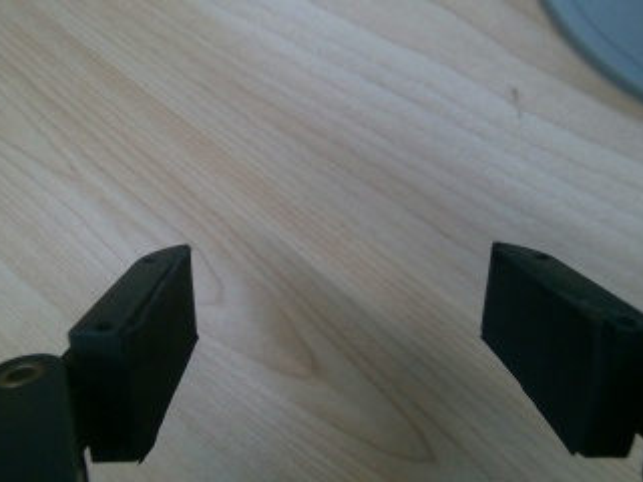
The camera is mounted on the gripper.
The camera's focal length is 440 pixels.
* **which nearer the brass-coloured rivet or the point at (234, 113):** the brass-coloured rivet
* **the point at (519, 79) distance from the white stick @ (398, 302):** white stick not found
